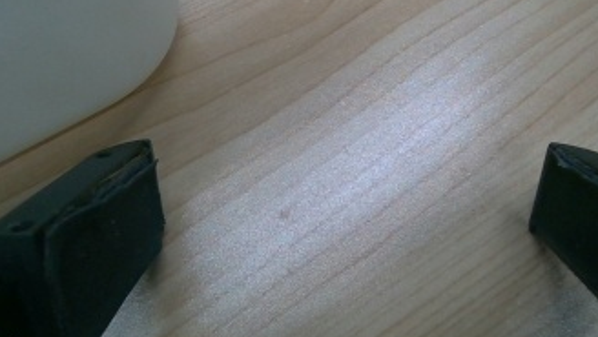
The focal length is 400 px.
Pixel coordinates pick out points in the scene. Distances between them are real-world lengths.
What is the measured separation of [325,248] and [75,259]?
0.056 meters

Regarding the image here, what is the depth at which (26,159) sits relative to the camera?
4.38 inches

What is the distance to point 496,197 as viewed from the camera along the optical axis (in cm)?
10.3

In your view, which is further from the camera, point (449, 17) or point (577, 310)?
point (449, 17)

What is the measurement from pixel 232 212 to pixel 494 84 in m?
0.085

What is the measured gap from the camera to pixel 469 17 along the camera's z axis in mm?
123

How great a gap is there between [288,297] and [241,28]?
0.081m

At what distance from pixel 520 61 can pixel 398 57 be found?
0.124ft

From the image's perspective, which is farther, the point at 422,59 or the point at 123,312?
the point at 422,59

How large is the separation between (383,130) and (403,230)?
29 millimetres

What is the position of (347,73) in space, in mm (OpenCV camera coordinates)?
(14, -28, 117)

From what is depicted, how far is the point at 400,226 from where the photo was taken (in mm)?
102

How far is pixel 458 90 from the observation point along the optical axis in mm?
115

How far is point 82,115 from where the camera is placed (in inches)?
4.36

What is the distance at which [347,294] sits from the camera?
0.096 meters

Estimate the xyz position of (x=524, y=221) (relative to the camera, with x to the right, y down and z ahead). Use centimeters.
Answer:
(6.0, 1.4, 10.1)

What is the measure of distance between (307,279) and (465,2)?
0.331 feet

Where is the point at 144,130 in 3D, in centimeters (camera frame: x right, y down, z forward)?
(-4.3, -1.1, 11.3)

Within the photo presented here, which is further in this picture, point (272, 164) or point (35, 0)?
point (272, 164)

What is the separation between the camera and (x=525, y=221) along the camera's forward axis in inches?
3.98

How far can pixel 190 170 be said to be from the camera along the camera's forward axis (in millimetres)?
109
